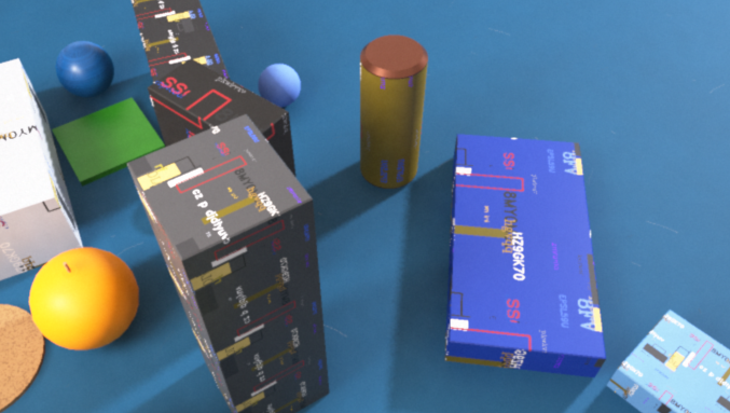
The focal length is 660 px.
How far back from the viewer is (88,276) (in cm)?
46.2

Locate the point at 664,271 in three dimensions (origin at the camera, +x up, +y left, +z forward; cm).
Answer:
(-5.3, -24.4, 55.3)

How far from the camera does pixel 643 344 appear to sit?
0.478 meters

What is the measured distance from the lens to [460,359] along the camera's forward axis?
49.4 cm

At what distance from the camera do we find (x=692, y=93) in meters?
0.695

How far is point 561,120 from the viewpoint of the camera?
0.669 meters

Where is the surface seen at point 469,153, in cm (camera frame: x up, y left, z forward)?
(4.7, -9.2, 59.6)

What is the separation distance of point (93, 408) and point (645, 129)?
55.2 cm

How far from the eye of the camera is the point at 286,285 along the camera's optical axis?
1.154ft

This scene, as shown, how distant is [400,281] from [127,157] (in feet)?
0.948

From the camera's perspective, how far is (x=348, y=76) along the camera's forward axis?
0.713m

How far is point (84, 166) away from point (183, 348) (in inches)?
8.87

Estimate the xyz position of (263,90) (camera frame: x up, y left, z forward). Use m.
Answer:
(0.115, 0.100, 0.655)

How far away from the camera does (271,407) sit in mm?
441

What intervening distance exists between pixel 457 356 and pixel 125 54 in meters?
0.504

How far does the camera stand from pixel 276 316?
14.46 inches
